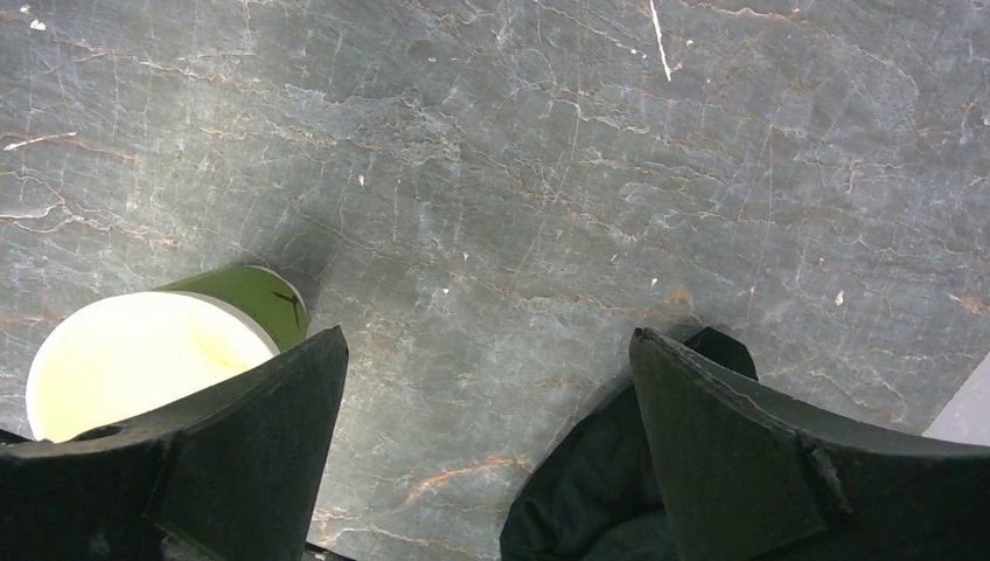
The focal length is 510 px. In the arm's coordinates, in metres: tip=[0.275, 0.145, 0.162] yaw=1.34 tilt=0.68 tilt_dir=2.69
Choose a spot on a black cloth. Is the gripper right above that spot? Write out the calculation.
Black cloth: at (586, 513)
Where the gripper would land: (443, 252)
Gap right in the image ≈ 0.083 m
Gap up in the image ≈ -0.159 m
Image right, in the arm's axes = (cos(yaw), sin(yaw)) = (cos(1.34), sin(1.34)) = (0.229, 0.973)
Image up, in the arm's axes = (-sin(yaw), cos(yaw)) = (-0.973, 0.229)
Move = gap right × image right + gap up × image up = 0.083 × (0.229, 0.973) + (-0.159) × (-0.973, 0.229) = (0.174, 0.044) m
Goal = tip + move = (0.275, 0.145) + (0.174, 0.044) = (0.449, 0.189) m
Distance to move = √(0.174² + 0.044²) = 0.179 m
Lined up (within 0.02 m)? 0.179 ≥ 0.02, so no
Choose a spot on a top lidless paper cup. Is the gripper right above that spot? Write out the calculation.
Top lidless paper cup: at (146, 347)
Where the gripper would land: (443, 252)
Gap right in the image ≈ -0.125 m
Gap up in the image ≈ -0.019 m
Image right, in the arm's axes = (cos(yaw), sin(yaw)) = (cos(1.34), sin(1.34)) = (0.229, 0.973)
Image up, in the arm's axes = (-sin(yaw), cos(yaw)) = (-0.973, 0.229)
Move = gap right × image right + gap up × image up = -0.125 × (0.229, 0.973) + (-0.019) × (-0.973, 0.229) = (-0.010, -0.126) m
Goal = tip + move = (0.275, 0.145) + (-0.010, -0.126) = (0.265, 0.019) m
Distance to move = √((-0.010)² + (-0.126)²) = 0.126 m
Lined up (within 0.02 m)? 0.126 ≥ 0.02, so no
